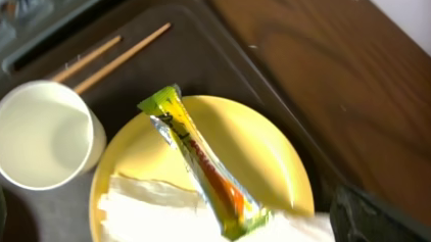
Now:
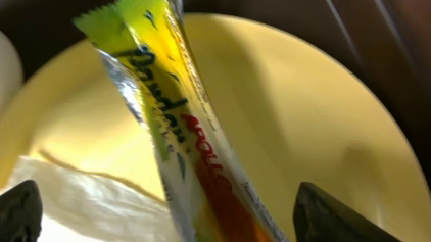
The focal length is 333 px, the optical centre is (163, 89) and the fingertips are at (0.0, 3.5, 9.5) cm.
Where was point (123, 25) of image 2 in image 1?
[156, 105]
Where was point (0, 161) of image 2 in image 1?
[102, 178]
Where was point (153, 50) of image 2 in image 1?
[171, 113]
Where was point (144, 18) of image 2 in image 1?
[166, 101]
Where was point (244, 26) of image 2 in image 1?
[210, 98]
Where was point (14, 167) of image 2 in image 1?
[109, 181]
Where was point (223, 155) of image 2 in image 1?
[208, 152]
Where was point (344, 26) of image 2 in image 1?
[256, 93]
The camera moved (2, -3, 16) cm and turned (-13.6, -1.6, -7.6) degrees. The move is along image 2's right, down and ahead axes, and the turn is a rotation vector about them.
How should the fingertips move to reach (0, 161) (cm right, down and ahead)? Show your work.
Same point in image 1: (102, 178)
Lens distortion: small
Without the rotation = (102, 178) rotated by (13.6, 1.6, 7.6) degrees = (108, 89)
Disparity in x = 108 − 0 = 108 px
Pixels from centre = 108 − 163 = -55 px
Depth = (focal length × move right − pixels from centre × move ahead) / disparity = (333 × 2 − (-55) × 16) / 108 = (666 − (-880)) / 108 = 1546 / 108 = 14.3 cm
Right of the camera = (x − centre x) × depth / focal length = (0 − 163) × 14.3 / 333 = -7.0 cm
Down from the camera = (y − centre y) × depth / focal length = (161 − 89) × 14.3 / 333 = 3.1 cm
From the fingertips = (right, down, depth) − fingertips = (-7.0, 3.1, 14.3) − (0.0, 3.5, 9.5) = (-7.0, -0.4, 4.8) cm
Between the fingers? no
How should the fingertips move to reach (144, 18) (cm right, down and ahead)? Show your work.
Same point in image 1: (166, 101)
Lens distortion: small
Without the rotation = (166, 101) rotated by (13.6, 1.6, 7.6) degrees = (179, 22)
Disparity in x = 179 − 144 = 35 px
Pixels from centre = 179 − 163 = 16 px
Depth = (focal length × move right − pixels from centre × move ahead) / disparity = (333 × 2 − 16 × 16) / 35 = (666 − 256) / 35 = 410 / 35 = 11.7 cm
Right of the camera = (x − centre x) × depth / focal length = (144 − 163) × 11.7 / 333 = -0.7 cm
Down from the camera = (y − centre y) × depth / focal length = (18 − 89) × 11.7 / 333 = -2.5 cm
From the fingertips = (right, down, depth) − fingertips = (-0.7, -2.5, 11.7) − (0.0, 3.5, 9.5) = (-0.7, -6.0, 2.2) cm
Between the fingers? no
